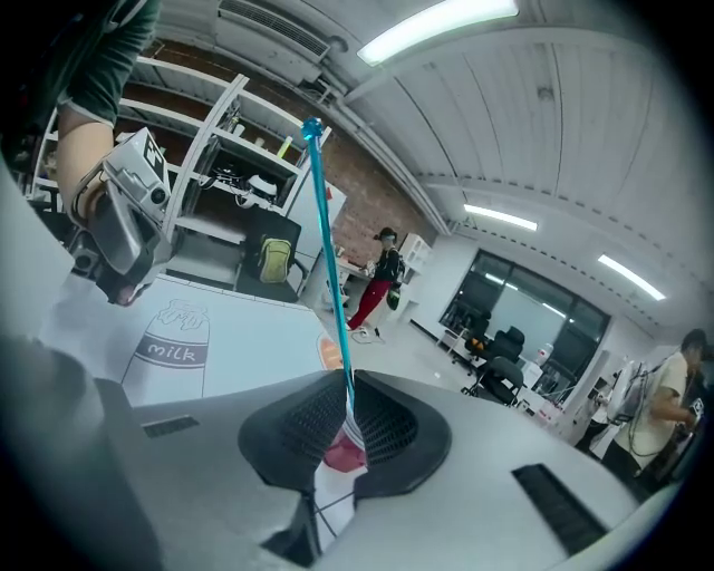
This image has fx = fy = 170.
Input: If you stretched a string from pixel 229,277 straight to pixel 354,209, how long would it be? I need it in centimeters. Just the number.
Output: 211.0
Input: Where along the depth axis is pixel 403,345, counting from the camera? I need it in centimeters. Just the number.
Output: 274.3
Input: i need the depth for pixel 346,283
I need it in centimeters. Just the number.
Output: 296.1
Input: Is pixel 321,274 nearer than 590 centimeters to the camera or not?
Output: yes
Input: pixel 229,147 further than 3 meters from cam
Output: no
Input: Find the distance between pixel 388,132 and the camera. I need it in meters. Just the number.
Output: 2.053
